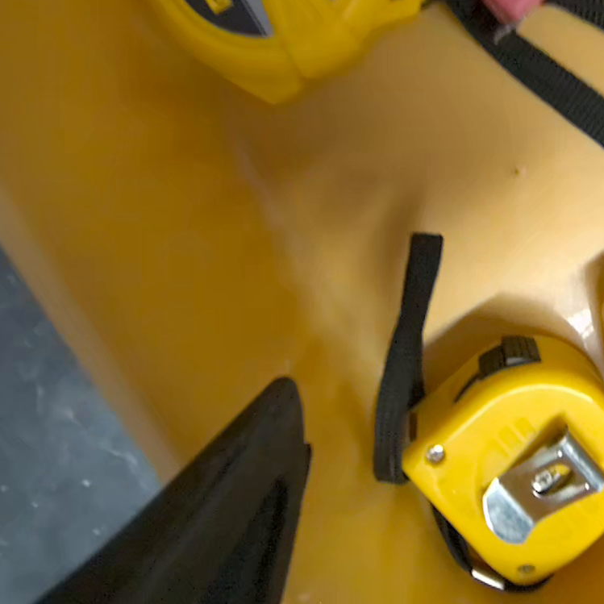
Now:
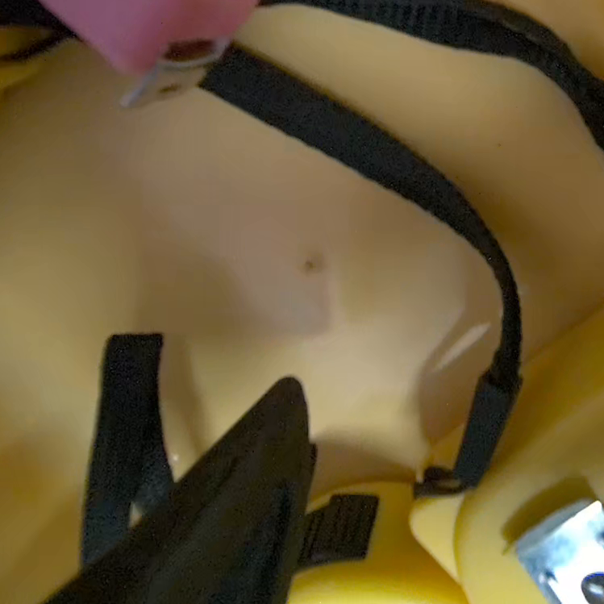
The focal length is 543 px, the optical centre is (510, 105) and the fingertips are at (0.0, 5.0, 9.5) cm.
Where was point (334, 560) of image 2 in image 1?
[522, 362]
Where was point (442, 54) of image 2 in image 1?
out of view
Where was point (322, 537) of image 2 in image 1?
[509, 351]
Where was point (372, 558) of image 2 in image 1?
[546, 361]
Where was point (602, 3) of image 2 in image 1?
out of view
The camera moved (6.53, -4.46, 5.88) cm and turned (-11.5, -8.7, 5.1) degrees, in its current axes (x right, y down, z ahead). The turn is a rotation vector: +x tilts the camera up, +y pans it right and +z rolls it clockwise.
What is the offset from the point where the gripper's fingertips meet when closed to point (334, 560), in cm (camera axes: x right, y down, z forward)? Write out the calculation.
Same point in image 1: (522, 362)
Lens distortion: small
Corrected for the turn = (522, 362) rotated by (11.5, 8.7, -5.1) degrees = (619, 236)
Shift in y = 236 − 560 = -324 px
Pixels from centre = 236 − 105 = 131 px
Depth = (focal length × move down − pixels from centre × move ahead) / shift = (543 × (-4.46) − 131 × 5.88) / (-324) = (-2421.78 − 770.28) / (-324) = -3192.06 / (-324) = 9.9 cm
Right of the camera ≈ -3.2 cm
Down from the camera ≈ 7.8 cm
From the fingertips = (right, down, depth) − fingertips = (-3.2, 7.8, 9.9) − (0.0, 5.0, 9.5) = (-3.2, 2.8, 0.4) cm
Between the fingers? no
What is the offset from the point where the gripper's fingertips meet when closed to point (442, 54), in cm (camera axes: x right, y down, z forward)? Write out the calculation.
Same point in image 1: out of view, so can't triangulate
Depth ≈ 9.2 cm
Right of the camera = (x − centre x) × depth / focal length = (442 − 510) × 9.2 / 543 = -1.2 cm
Down from the camera = (y − centre y) × depth / focal length = (54 − 105) × 9.2 / 543 = -0.9 cm
From the fingertips = (right, down, depth) − fingertips = (-1.2, -0.9, 9.2) − (0.0, 5.0, 9.5) = (-1.2, -5.9, -0.3) cm
Between the fingers? no
